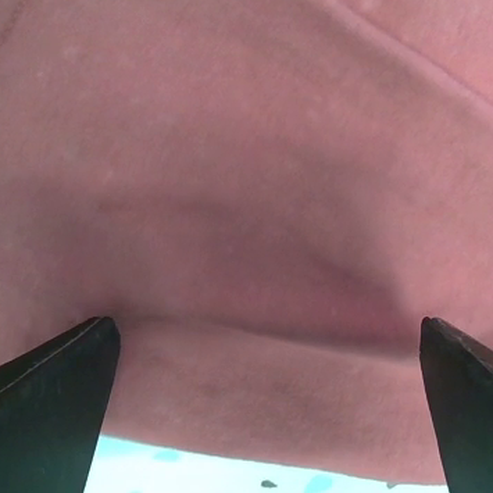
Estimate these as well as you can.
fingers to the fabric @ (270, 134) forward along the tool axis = 3.3 cm
